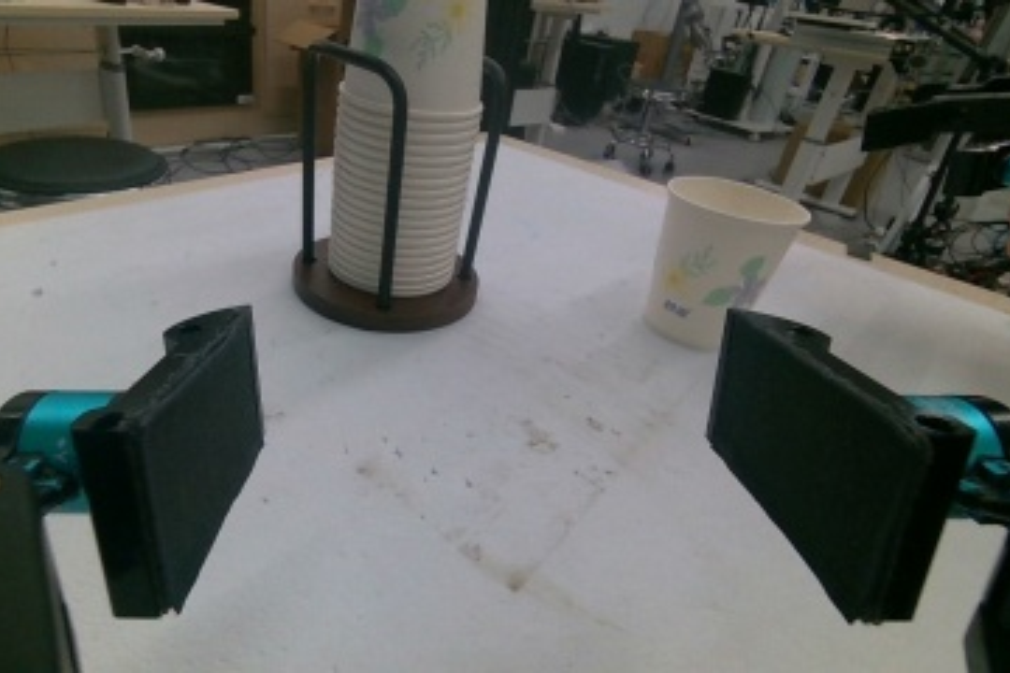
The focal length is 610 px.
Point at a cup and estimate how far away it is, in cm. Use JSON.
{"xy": [730, 222], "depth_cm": 29.8}
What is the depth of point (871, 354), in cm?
37.0
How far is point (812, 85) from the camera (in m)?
4.430
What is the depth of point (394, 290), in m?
0.325
